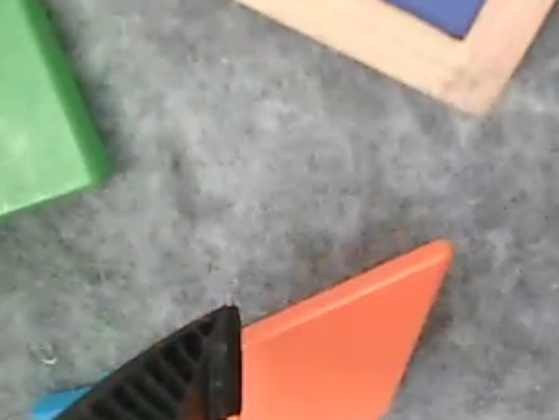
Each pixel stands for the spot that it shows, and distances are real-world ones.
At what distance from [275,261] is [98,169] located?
0.123 feet

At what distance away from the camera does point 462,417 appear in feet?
0.473

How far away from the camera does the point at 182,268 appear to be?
0.454 feet

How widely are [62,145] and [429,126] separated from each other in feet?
0.214

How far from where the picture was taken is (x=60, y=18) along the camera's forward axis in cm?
12.7

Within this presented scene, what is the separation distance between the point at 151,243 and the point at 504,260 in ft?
0.221

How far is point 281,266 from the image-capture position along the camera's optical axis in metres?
0.137

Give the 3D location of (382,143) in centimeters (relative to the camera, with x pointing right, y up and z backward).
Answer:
(1.9, 1.2, -13.0)

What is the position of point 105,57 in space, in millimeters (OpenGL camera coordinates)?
(-31, 27, -128)

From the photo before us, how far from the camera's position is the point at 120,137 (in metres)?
0.132

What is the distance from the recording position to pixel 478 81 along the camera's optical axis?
118 millimetres

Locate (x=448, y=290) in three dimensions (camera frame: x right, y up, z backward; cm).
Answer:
(3.2, -1.5, -13.7)

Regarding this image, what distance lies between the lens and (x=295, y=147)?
0.430 ft

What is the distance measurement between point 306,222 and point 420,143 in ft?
0.083

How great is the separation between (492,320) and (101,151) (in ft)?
0.264

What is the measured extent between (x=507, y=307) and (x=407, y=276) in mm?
23

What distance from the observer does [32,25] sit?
0.120 m

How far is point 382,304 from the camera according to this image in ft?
0.434
